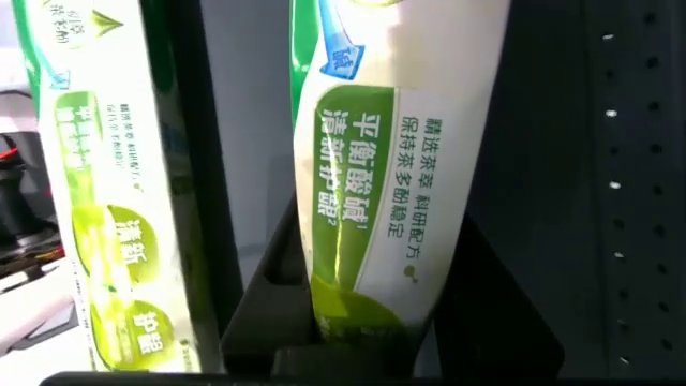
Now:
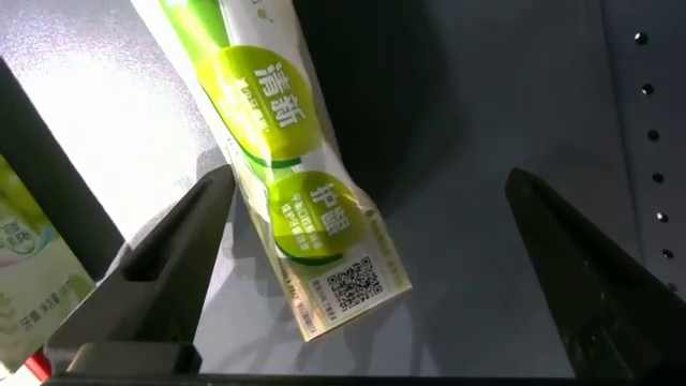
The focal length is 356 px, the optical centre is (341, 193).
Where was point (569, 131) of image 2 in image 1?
[569, 310]
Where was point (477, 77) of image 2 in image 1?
[512, 258]
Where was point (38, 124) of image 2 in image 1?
[227, 228]
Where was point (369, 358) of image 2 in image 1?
out of view
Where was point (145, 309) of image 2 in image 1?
on the gripper
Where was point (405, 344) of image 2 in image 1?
out of view
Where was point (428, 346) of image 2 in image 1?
out of view
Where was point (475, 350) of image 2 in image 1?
out of view
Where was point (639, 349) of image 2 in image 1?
on the gripper
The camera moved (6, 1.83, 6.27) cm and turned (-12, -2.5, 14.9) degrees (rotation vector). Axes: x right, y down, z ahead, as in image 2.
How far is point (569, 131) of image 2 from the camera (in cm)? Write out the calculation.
In image 1: (569, 310)
Lens distortion: small
Without the rotation = (569, 310) rotated by (12, 2.5, -14.9) degrees = (598, 171)
Disparity in y = 171 − 131 = 40 px
Pixels from centre = 171 − 193 = -22 px
Depth = (focal length × move down − pixels from centre × move ahead) ÷ disparity = (356 × 1.83 − (-22) × 6.27) ÷ 40 = (651.48 − (-137.94)) ÷ 40 = 789.42 ÷ 40 = 19.7 cm
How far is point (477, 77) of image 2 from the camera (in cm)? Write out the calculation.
In image 1: (512, 258)
Lens distortion: small
Without the rotation = (512, 258) rotated by (12, 2.5, -14.9) degrees = (532, 135)
Disparity in y = 135 − 77 = 58 px
Pixels from centre = 135 − 193 = -58 px
Depth = (focal length × move down − pixels from centre × move ahead) ÷ disparity = (356 × 1.83 − (-58) × 6.27) ÷ 58 = (651.48 − (-363.66)) ÷ 58 = 1015.14 ÷ 58 = 17.5 cm
